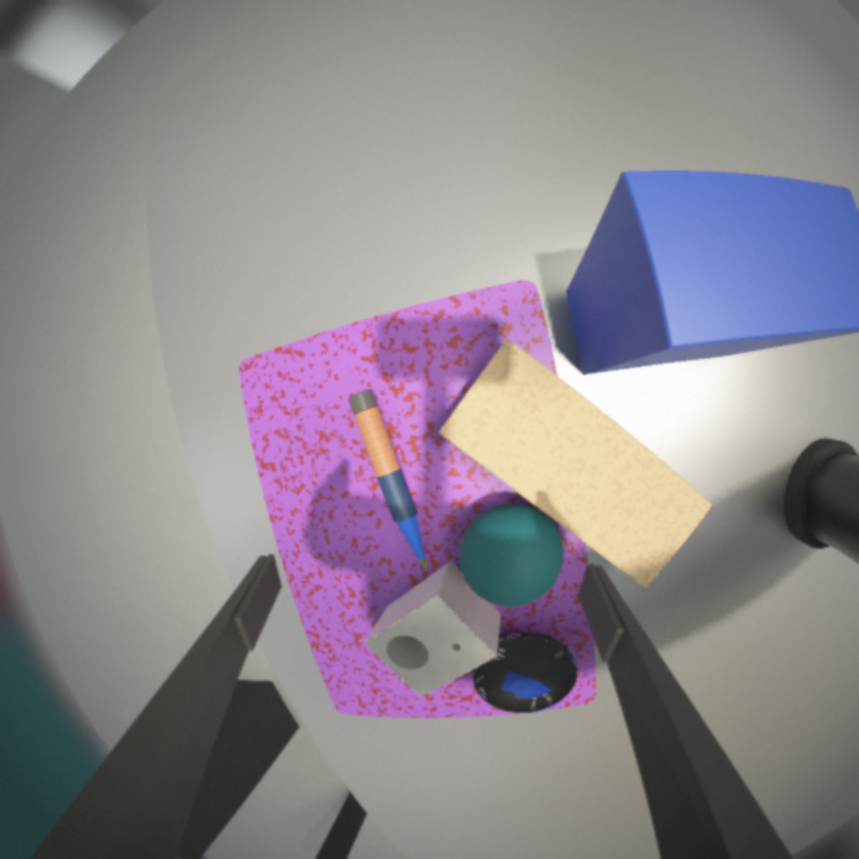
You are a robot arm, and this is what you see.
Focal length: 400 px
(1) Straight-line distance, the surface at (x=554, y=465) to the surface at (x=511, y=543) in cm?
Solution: 5.0
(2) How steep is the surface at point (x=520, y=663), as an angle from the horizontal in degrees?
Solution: 0
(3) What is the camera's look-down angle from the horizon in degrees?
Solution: 77
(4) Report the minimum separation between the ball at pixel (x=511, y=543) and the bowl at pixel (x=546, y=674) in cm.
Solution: 3.7
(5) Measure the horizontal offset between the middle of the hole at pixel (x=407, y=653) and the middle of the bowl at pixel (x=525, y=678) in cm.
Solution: 9.1
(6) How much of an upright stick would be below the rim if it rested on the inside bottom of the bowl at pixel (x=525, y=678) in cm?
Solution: 2.3
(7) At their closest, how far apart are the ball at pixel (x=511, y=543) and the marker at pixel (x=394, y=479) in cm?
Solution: 3.4
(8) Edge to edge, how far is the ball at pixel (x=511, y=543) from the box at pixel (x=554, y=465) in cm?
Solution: 0.4
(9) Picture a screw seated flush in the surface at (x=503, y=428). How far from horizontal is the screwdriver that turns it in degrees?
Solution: 90
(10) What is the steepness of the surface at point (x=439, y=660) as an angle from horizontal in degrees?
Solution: 0
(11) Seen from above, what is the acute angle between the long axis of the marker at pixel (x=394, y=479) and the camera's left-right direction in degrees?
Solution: 69
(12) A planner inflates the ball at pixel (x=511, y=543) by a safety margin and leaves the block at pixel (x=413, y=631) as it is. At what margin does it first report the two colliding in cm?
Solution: 1.3
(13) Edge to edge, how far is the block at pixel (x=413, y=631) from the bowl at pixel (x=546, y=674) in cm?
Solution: 0.8
